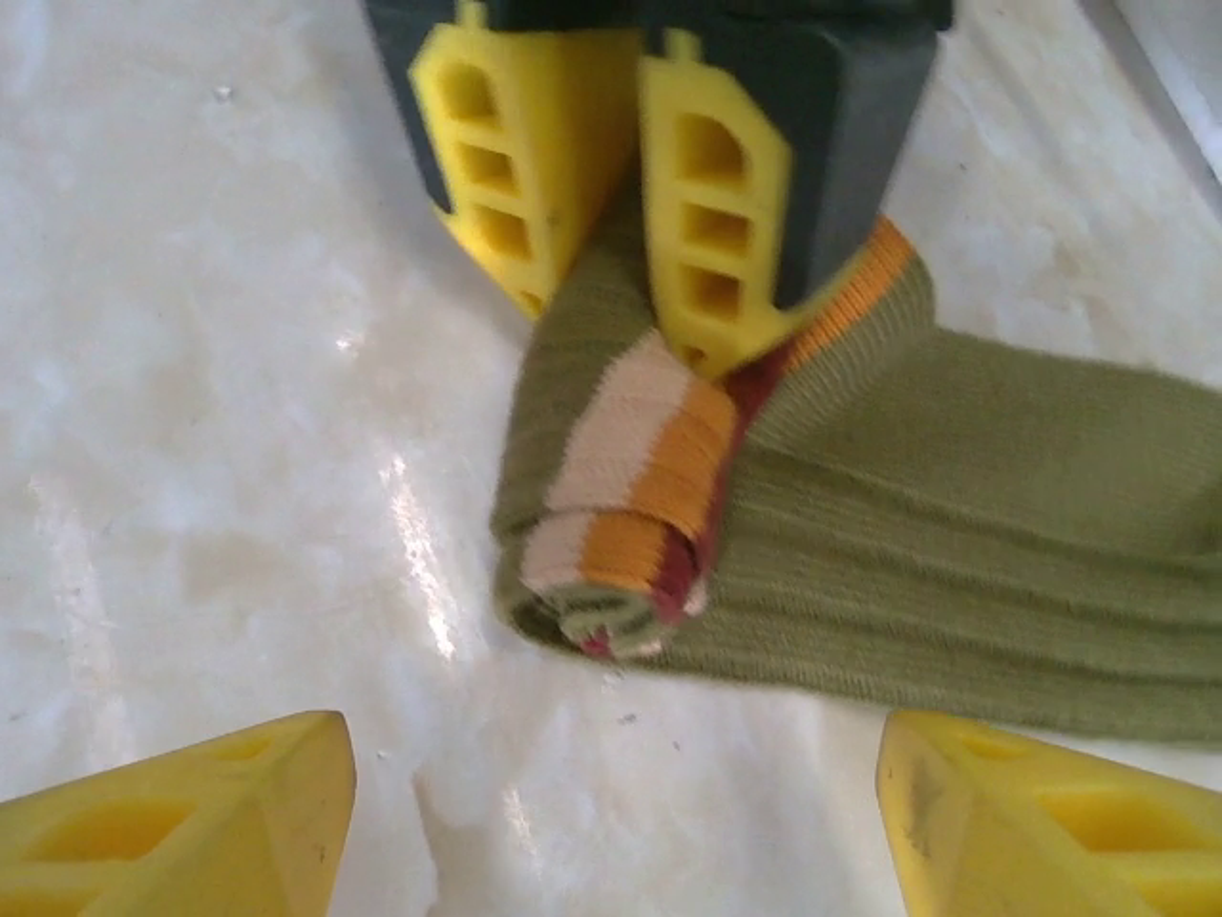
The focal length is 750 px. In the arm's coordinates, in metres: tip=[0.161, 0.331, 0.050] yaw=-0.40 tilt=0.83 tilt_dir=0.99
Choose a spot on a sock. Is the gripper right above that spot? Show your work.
Sock: at (909, 514)
Spot straight below the gripper: (569, 751)
Gap right in the picture ≈ 0.066 m
Gap up in the picture ≈ 0.043 m
Picture right, in the arm's axes = (cos(yaw), sin(yaw)) = (cos(-0.40), sin(-0.40)) = (0.921, -0.389)
Picture up, in the arm's axes = (-sin(yaw), cos(yaw)) = (0.389, 0.921)
Move = gap right · picture right + gap up · picture up = 0.066 · (0.921, -0.389) + 0.043 · (0.389, 0.921) = (0.078, 0.014) m
Target = tip + move = (0.161, 0.331) + (0.078, 0.014) = (0.239, 0.345) m
Distance to move = √(0.078² + 0.014²) = 0.079 m
Lined up (within 0.02 m)? 0.079 ≥ 0.02, so no
